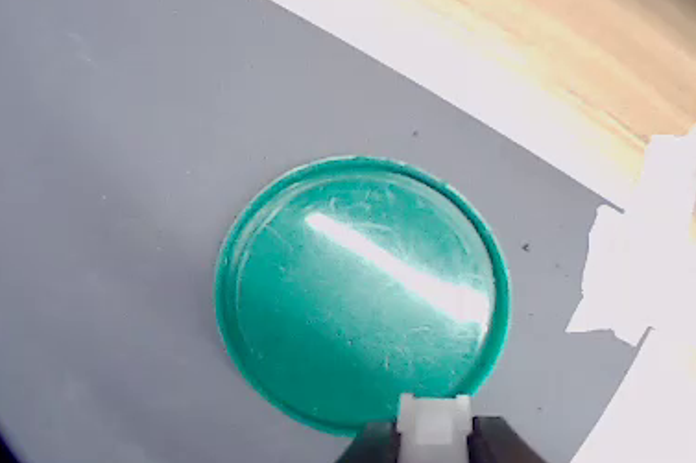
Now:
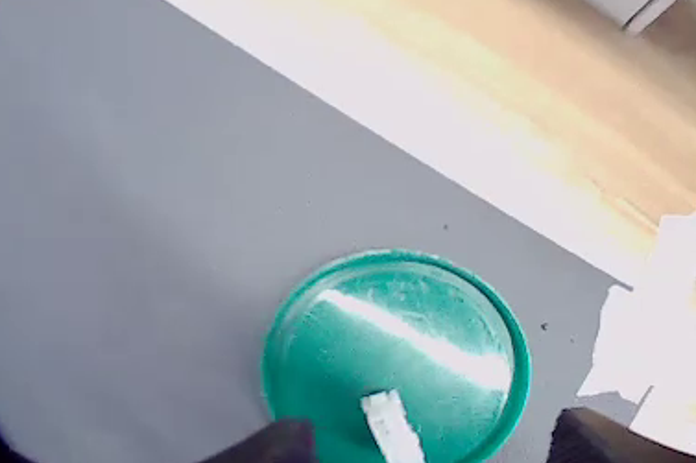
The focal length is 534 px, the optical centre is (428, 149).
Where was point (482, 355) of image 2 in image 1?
[456, 275]
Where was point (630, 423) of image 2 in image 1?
[626, 371]
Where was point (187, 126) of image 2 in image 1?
[160, 45]
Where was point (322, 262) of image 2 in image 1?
[284, 170]
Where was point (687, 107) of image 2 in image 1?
[672, 28]
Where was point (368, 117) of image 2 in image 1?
[336, 26]
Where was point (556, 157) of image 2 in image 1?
[532, 67]
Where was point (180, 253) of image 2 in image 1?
[145, 170]
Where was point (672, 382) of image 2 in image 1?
[673, 324]
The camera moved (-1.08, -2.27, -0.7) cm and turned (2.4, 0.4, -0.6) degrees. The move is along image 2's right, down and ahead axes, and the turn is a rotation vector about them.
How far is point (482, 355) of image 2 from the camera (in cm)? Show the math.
In image 1: (456, 275)
Lens distortion: too large to triangulate
Estimated depth ~ 15.5 cm
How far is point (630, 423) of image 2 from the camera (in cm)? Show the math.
In image 1: (626, 371)
Lens distortion: too large to triangulate
Estimated depth ~ 15.8 cm
